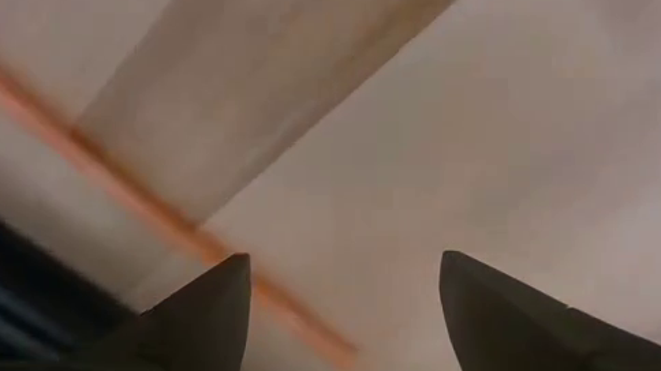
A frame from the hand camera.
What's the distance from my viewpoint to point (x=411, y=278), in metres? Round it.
Around 0.14 m.
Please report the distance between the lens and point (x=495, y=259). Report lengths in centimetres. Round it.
Around 13 cm.
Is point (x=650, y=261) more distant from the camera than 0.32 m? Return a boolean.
False
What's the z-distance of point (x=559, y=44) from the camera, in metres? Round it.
Around 0.10 m.
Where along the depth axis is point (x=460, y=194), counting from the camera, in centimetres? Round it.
Around 12 cm.
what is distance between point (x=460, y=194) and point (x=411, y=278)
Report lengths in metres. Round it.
Around 0.03 m.
